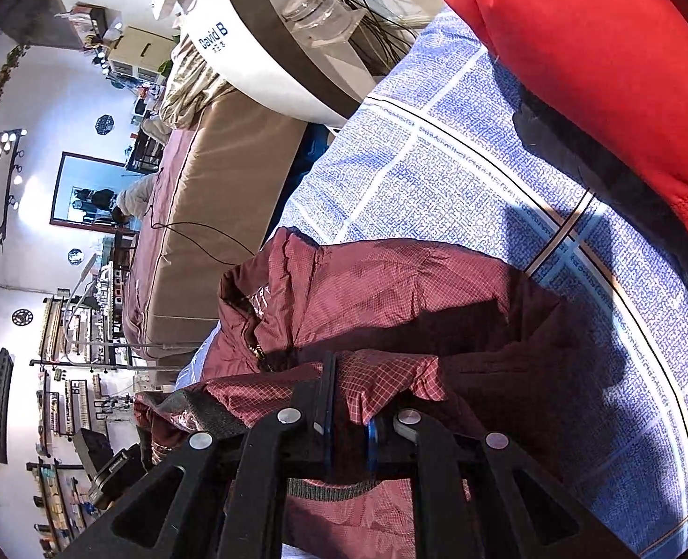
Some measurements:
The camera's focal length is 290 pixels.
Query: Is the jacket near (395,292) less than 45 centimetres from the camera?
Result: yes
Query: distance from camera to pixel (390,410), in centimeters? Round it. Say it as you would aloud.
Result: nine centimetres
Query: Give me the direct distance from pixel (371,243) to the jacket near (395,292). Give it in centimeters. Round it. Say it as you would aloud.
Result: five centimetres
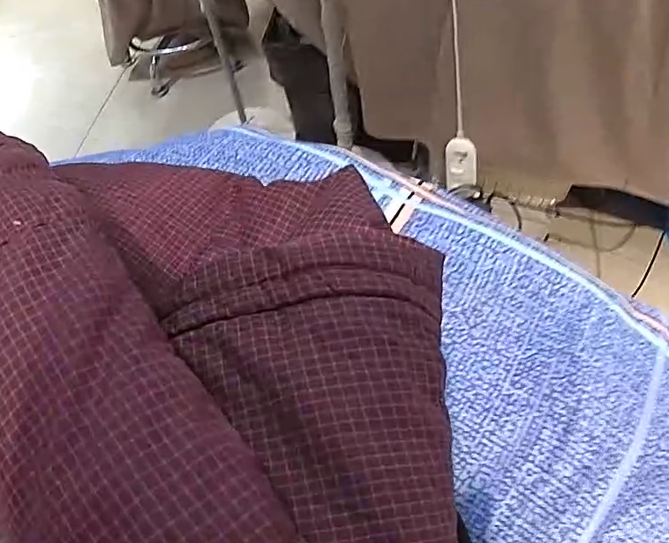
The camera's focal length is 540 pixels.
Query: Is pixel (17,24) less than 70 centimetres from the camera?
Result: no
Query: distance from camera to pixel (64,335), in centimeters? Round it. Say it as you would aloud.
Result: eight centimetres
Query: Give me the direct distance from pixel (566,245) to pixel (64,335). Give it in centimeters. Round it. Say it as you would aloud.
Result: ninety-eight centimetres
